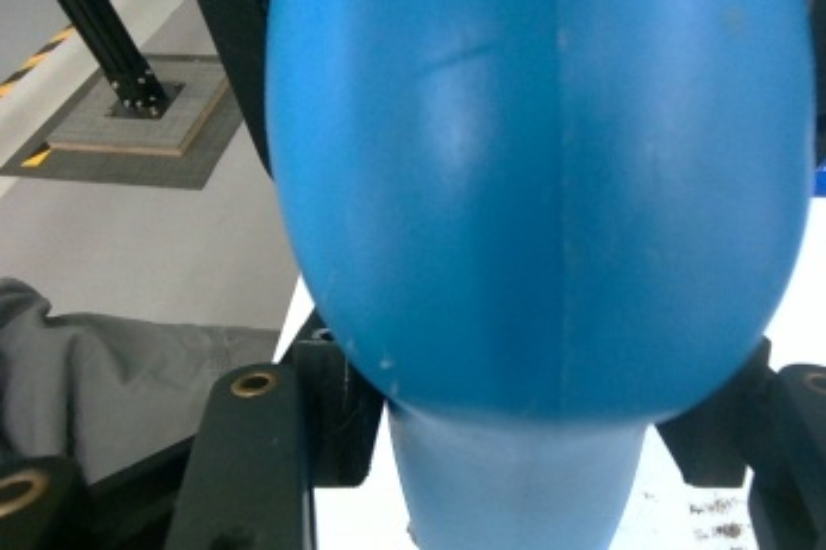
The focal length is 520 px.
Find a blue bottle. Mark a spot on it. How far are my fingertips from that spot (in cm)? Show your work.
Where the fingertips would meet: pixel (499, 293), depth ≈ 11.2 cm
Blue bottle: pixel (541, 136), depth ≈ 4.5 cm
Forward = object depth - fingertip depth = 4.5 - 11.2 = -6.7 cm
Right of the fingertips ≈ -0.2 cm
Down from the fingertips ≈ -1.8 cm
Total distance = sqrt(forward^2 + right^2 + down^2) = sqrt((-6.7)^2 + (-0.2)^2 + (-1.8)^2) = 6.9 cm
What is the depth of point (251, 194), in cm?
135.0
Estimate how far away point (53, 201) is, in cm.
137.2
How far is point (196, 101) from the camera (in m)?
1.58
